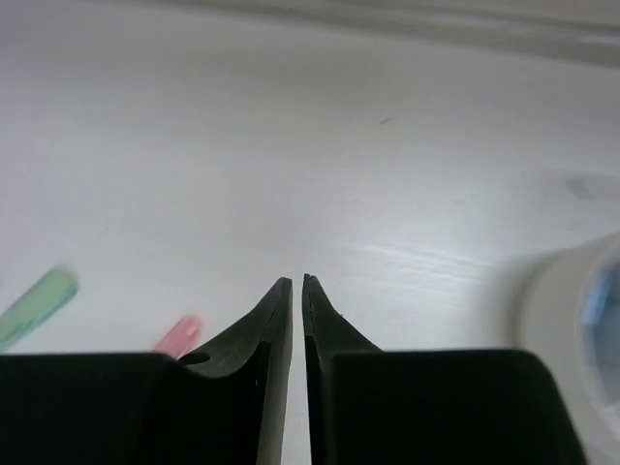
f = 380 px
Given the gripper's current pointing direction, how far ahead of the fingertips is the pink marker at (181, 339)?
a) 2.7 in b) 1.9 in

b

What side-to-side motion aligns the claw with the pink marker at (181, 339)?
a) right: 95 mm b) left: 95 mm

b

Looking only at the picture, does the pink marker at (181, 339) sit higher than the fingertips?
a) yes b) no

b

